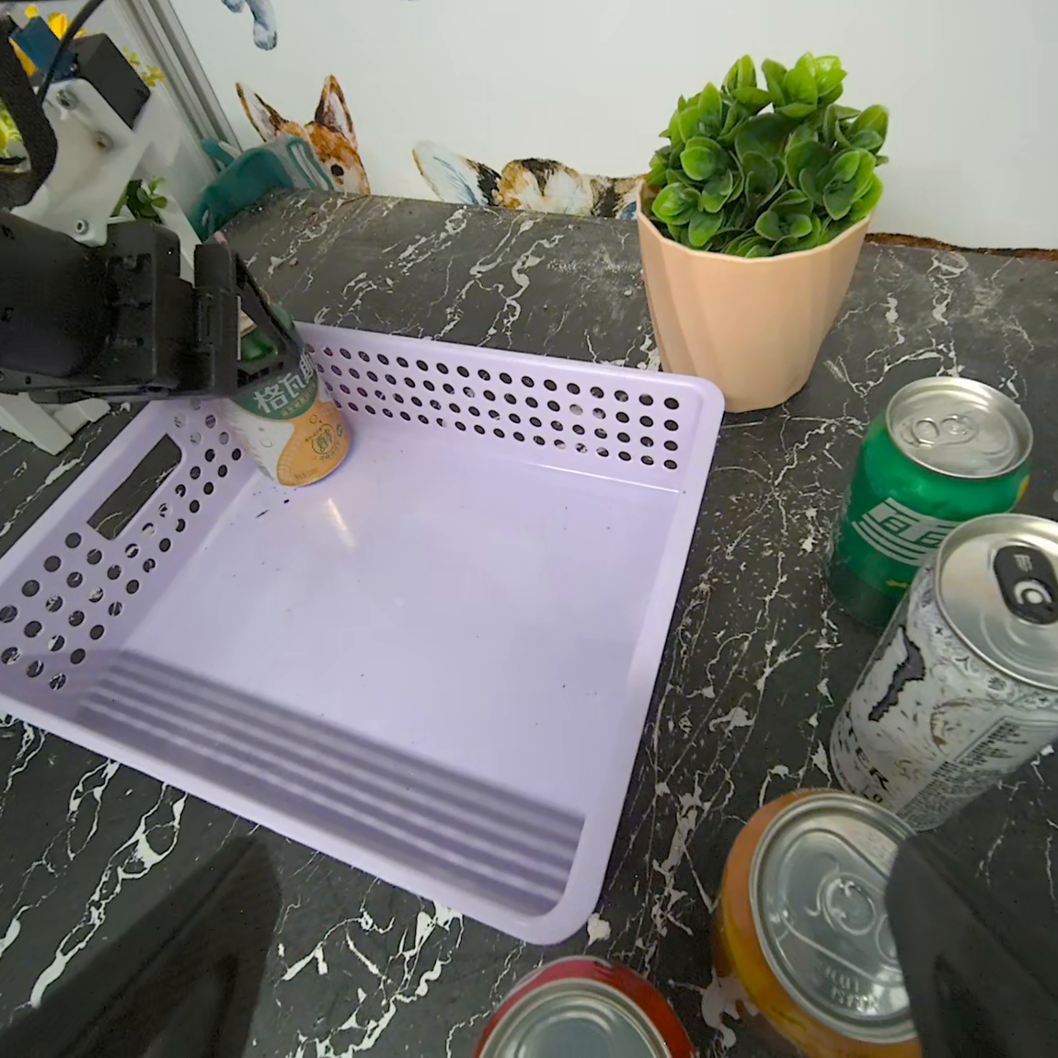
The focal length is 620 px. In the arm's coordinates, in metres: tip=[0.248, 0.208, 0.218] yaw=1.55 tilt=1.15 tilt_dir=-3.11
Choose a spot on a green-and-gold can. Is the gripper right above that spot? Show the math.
Green-and-gold can: pixel (290, 423)
Spot straight below the gripper: (648, 984)
Error right in the picture ≈ -0.211 m
Error up in the picture ≈ 0.272 m
Picture right, in the arm's axes = (cos(yaw), sin(yaw)) = (cos(1.55), sin(1.55)) = (0.021, 1.000)
Picture up, in the arm's axes = (-sin(yaw), cos(yaw)) = (-1.000, 0.021)
Move = error right * picture right + error up * picture up = -0.211 * (0.021, 1.000) + 0.272 * (-1.000, 0.021) = (-0.276, -0.205) m
New position = tip + move = (0.248, 0.208) + (-0.276, -0.205) = (-0.028, 0.003) m
Length of the move = sqrt((-0.276)^2 + (-0.205)^2) = 0.344 m
Lined up (within 0.02 m)? 0.344 >= 0.02, so no
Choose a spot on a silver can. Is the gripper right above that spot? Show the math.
Silver can: pixel (987, 672)
Spot straight below the gripper: (648, 984)
Error right in the picture ≈ 0.104 m
Error up in the picture ≈ 0.056 m
Picture right, in the arm's axes = (cos(yaw), sin(yaw)) = (cos(1.55), sin(1.55)) = (0.021, 1.000)
Picture up, in the arm's axes = (-sin(yaw), cos(yaw)) = (-1.000, 0.021)
Move = error right * picture right + error up * picture up = 0.104 * (0.021, 1.000) + 0.056 * (-1.000, 0.021) = (-0.054, 0.105) m
New position = tip + move = (0.248, 0.208) + (-0.054, 0.105) = (0.194, 0.313) m
Length of the move = sqrt((-0.054)^2 + 0.105^2) = 0.118 m
Lined up (within 0.02 m)? 0.118 >= 0.02, so no
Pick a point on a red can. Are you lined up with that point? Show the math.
Red can: pixel (577, 1014)
Spot straight below the gripper: (648, 984)
Error right in the picture ≈ -0.014 m
Error up in the picture ≈ -0.013 m
Picture right, in the arm's axes = (cos(yaw), sin(yaw)) = (cos(1.55), sin(1.55)) = (0.021, 1.000)
Picture up, in the arm's axes = (-sin(yaw), cos(yaw)) = (-1.000, 0.021)
Move = error right * picture right + error up * picture up = -0.014 * (0.021, 1.000) + (-0.013) * (-1.000, 0.021) = (0.013, -0.014) m
New position = tip + move = (0.248, 0.208) + (0.013, -0.014) = (0.261, 0.194) m
Length of the move = sqrt(0.013^2 + (-0.014)^2) = 0.019 m
Lined up (within 0.02 m)? 0.019 < 0.02, so yes
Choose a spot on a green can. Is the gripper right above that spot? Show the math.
Green can: pixel (929, 488)
Spot straight below the gripper: (648, 984)
Error right in the picture ≈ 0.126 m
Error up in the picture ≈ 0.145 m
Picture right, in the arm's axes = (cos(yaw), sin(yaw)) = (cos(1.55), sin(1.55)) = (0.021, 1.000)
Picture up, in the arm's axes = (-sin(yaw), cos(yaw)) = (-1.000, 0.021)
Move = error right * picture right + error up * picture up = 0.126 * (0.021, 1.000) + 0.145 * (-1.000, 0.021) = (-0.142, 0.129) m
New position = tip + move = (0.248, 0.208) + (-0.142, 0.129) = (0.106, 0.337) m
Length of the move = sqrt((-0.142)^2 + 0.129^2) = 0.192 m
Lined up (within 0.02 m)? 0.192 >= 0.02, so no
